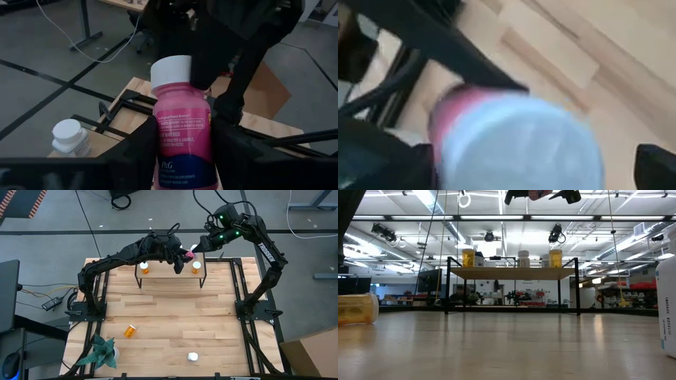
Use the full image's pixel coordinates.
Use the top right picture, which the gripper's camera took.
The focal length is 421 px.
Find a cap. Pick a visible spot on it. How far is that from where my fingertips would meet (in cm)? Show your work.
Where the fingertips would meet: pixel (539, 159), depth ≈ 10.9 cm
Cap: pixel (519, 175), depth ≈ 9.3 cm
Ahead = object depth - fingertip depth = 9.3 - 10.9 = -1.6 cm
Right of the fingertips ≈ -0.6 cm
Down from the fingertips ≈ 0.1 cm
Distance = √(ahead² + right² + down²) = √((-1.6)² + (-0.6)² + 0.1²) = 1.7 cm
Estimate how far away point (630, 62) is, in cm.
52.1
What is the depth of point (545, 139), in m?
0.094
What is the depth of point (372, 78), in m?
0.931
